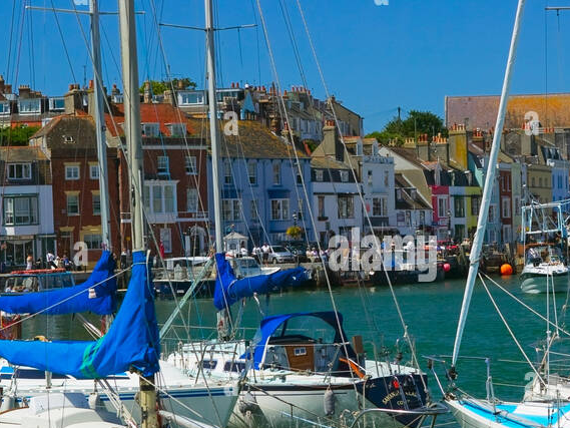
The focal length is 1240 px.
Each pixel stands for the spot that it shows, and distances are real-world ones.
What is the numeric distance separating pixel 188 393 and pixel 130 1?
382 inches

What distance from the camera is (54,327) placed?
4816 cm

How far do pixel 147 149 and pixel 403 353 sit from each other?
41.5 metres

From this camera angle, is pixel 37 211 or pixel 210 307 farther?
pixel 37 211

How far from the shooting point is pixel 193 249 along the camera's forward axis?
71733 millimetres

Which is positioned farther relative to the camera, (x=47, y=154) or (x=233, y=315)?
(x=47, y=154)

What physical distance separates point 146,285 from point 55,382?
31.1 feet

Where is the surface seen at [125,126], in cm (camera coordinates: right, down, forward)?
(-184, -100, 1464)

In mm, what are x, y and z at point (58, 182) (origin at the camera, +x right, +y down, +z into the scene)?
(-12879, -1722, 72167)

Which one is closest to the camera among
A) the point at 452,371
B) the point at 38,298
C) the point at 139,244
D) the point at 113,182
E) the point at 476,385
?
the point at 139,244

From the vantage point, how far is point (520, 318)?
50.6m

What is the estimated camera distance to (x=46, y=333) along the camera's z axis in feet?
151

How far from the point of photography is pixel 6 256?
71915 millimetres

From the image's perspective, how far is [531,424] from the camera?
17.9 m

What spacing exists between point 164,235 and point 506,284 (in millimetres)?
21228

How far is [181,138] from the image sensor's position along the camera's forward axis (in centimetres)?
7217

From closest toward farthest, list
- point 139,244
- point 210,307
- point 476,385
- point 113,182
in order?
point 139,244 → point 476,385 → point 210,307 → point 113,182

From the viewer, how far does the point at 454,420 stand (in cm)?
2519

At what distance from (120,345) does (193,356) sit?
11183 mm

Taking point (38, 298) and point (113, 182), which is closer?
point (38, 298)

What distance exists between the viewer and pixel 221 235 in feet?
85.8

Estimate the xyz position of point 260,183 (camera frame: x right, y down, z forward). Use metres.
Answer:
(-1.48, -1.86, 78.06)

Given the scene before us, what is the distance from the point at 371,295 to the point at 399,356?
135 feet
